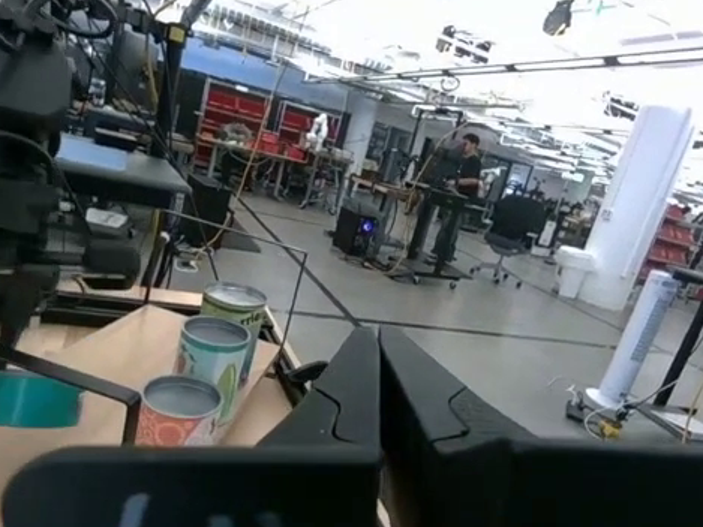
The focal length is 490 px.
line length the person at pixel [465, 175] to the surface at [471, 457]	16.6 ft.
camera-to-person at pixel [465, 175] distance	16.1 ft.
nearer the camera, the surface at [621, 190] or the surface at [471, 457]	The surface at [471, 457].
the surface at [255, 86] depth estimate	16.8 ft.
the surface at [628, 369] observed depth	9.9 ft.
the surface at [209, 490] camera depth	0.1 ft.
the surface at [361, 20] camera distance	17.0 ft.
the surface at [275, 286] depth estimate	11.7 ft.
